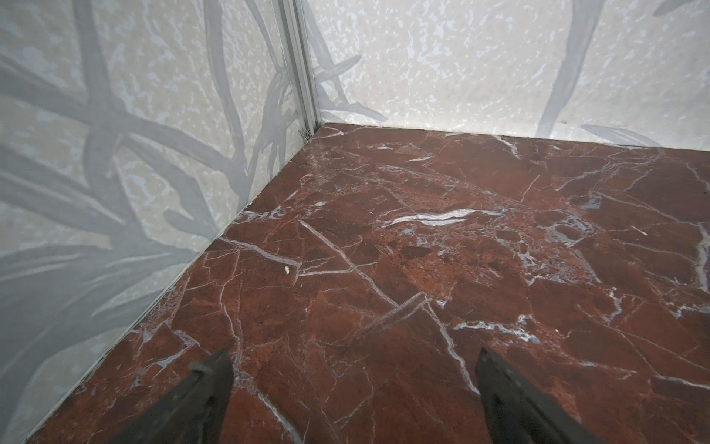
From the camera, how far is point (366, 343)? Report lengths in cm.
The depth is 18.1 cm.
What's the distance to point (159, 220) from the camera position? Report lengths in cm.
It's roughly 27.6 cm from the lens.
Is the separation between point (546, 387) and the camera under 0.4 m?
yes
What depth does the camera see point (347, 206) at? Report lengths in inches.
Roughly 11.3 in.
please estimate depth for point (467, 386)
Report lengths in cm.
Close to 15.7 cm.
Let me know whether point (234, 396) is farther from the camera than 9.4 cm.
yes
